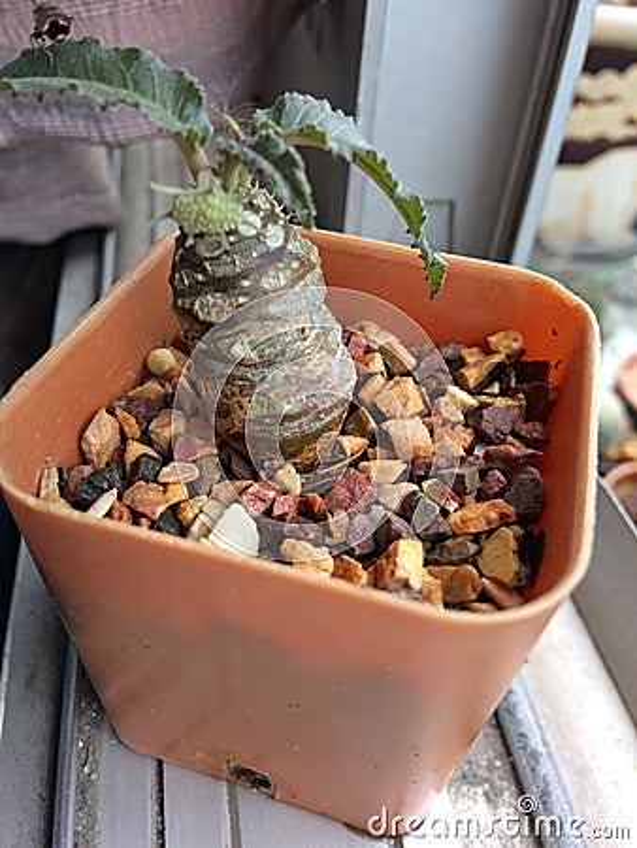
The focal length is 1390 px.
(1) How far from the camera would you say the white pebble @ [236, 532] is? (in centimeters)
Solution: Maybe 20.9 cm.
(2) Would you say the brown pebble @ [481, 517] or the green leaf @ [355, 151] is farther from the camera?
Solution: The brown pebble sits farther back.
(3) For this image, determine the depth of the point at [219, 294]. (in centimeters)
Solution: 20.6 cm.
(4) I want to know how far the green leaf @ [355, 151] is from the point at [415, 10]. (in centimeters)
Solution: 8.9 cm or so.
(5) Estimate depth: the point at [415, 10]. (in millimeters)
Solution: Approximately 263 mm.
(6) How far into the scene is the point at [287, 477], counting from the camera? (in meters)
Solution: The camera is 0.220 m from the point at [287, 477].
